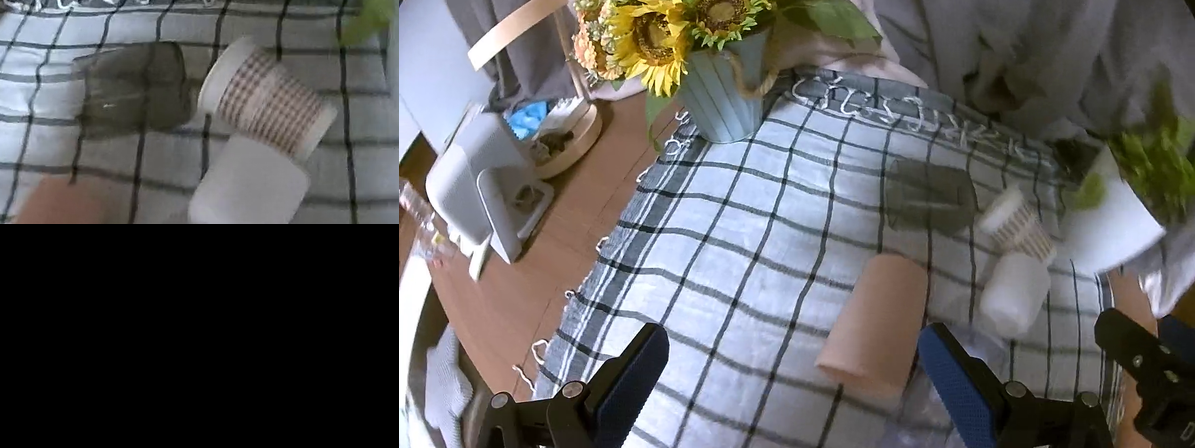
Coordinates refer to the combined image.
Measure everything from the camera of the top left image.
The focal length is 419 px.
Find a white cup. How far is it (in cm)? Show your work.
Location: (247, 195)
Opposite edges: (205, 173), (289, 223)
Apparent size = √((289 − 205)² + (223 − 173)²) = 98 px
Real size ≈ 6.6 cm
Distance = focal length × real size / apparent size = 419 × 6.6 / 98 = 28.2 cm
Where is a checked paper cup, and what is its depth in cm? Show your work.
Location: (269, 96)
Opposite edges: (213, 65), (320, 141)
Apparent size = √((320 − 213)² + (141 − 65)²) = 131 px
Real size ≈ 9.7 cm
Distance = focal length × real size / apparent size = 419 × 9.7 / 131 = 31.0 cm
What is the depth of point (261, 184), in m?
0.266
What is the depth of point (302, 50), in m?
0.398
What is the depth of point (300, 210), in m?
0.316
